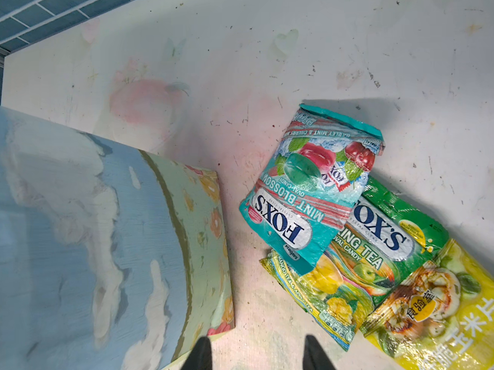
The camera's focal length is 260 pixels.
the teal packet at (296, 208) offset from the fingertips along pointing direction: 19.1 centimeters
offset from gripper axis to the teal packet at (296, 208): 5.0 centimeters to the right, 4.8 centimeters down
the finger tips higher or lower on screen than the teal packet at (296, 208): lower
